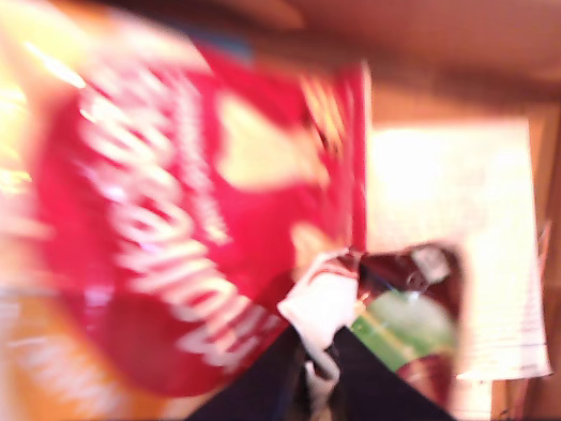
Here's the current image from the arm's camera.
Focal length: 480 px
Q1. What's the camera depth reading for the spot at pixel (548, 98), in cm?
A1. 19.4

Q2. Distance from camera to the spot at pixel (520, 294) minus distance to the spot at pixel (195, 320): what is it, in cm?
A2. 5.0

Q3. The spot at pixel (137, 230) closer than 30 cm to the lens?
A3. Yep

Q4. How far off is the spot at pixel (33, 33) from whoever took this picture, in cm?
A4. 11.9

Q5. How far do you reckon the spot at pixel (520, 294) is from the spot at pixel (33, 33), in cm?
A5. 18.1

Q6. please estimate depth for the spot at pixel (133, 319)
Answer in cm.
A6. 12.7

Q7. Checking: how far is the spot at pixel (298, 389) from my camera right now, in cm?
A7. 9.8

